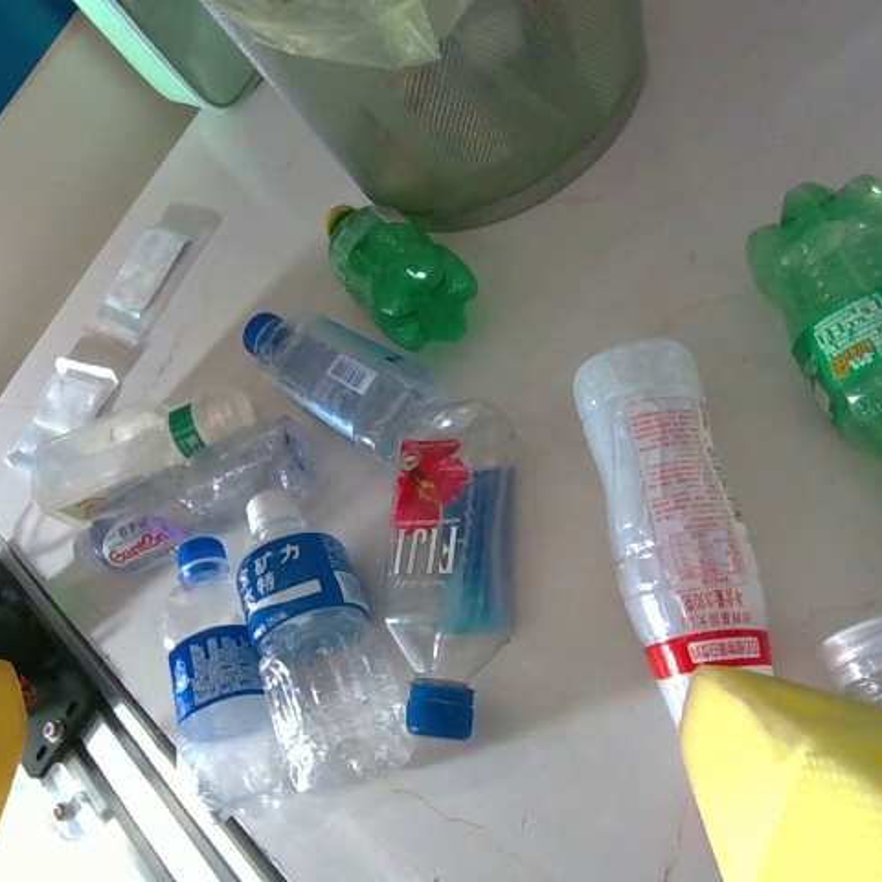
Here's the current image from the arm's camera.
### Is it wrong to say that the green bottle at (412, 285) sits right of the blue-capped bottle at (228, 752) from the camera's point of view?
no

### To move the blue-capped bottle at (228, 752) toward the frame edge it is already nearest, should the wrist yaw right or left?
right

